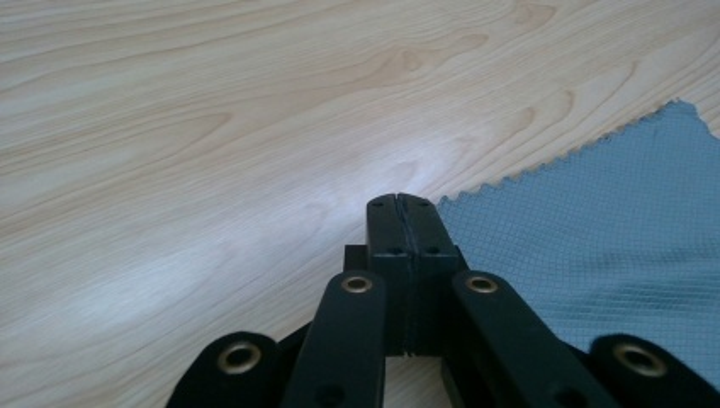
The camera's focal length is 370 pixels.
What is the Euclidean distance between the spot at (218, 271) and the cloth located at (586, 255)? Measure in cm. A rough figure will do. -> Around 17 centimetres.
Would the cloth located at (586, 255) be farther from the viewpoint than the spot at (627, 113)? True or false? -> False
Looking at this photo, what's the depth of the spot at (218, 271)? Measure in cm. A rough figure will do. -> The camera is 15 centimetres from the spot at (218, 271).
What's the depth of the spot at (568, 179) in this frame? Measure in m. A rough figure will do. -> 0.19 metres.
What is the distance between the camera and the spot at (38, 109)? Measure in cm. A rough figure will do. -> Roughly 16 centimetres.
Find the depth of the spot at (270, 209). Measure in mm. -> Roughly 159 millimetres.
